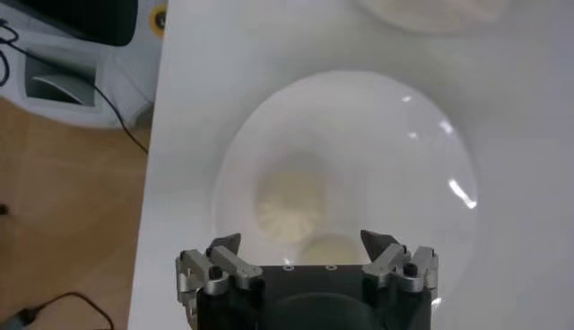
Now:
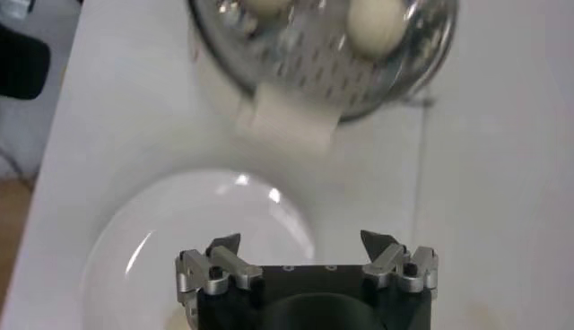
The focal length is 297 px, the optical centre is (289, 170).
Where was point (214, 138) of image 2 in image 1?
[347, 36]
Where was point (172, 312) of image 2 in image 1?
[307, 245]
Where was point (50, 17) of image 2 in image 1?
out of view
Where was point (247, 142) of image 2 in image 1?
[385, 40]
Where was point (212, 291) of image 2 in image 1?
on the gripper
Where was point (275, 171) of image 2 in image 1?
[421, 78]
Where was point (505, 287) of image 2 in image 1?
out of view
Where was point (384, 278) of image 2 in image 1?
on the gripper
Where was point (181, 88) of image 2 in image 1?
out of view
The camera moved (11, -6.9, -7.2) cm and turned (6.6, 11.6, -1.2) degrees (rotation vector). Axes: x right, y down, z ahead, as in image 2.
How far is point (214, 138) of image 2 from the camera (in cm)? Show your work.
Same point in image 1: (347, 36)
Lens distortion: small
With the camera's turn undone = (347, 36) rotated by (-6.6, -11.6, 1.2) degrees = (287, 78)
Shift in x = 287 - 214 = 73 px
Pixels from centre = 287 - 289 = -2 px
Depth = (focal length * move right - pixels from centre * move ahead) / shift = (297 * 11 - (-2) * (-7.2)) / 73 = (3267 - 14.4) / 73 = 3252.6 / 73 = 44.6 cm
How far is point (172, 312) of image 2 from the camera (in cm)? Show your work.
Same point in image 1: (307, 245)
Lens distortion: small
With the camera's turn undone = (307, 245) rotated by (-6.6, -11.6, 1.2) degrees = (244, 283)
Shift in x = 244 - 172 = 72 px
Pixels from centre = 244 - 289 = -45 px
Depth = (focal length * move right - pixels from centre * move ahead) / shift = (297 * 11 - (-45) * (-7.2)) / 72 = (3267 - 324) / 72 = 2943 / 72 = 40.9 cm
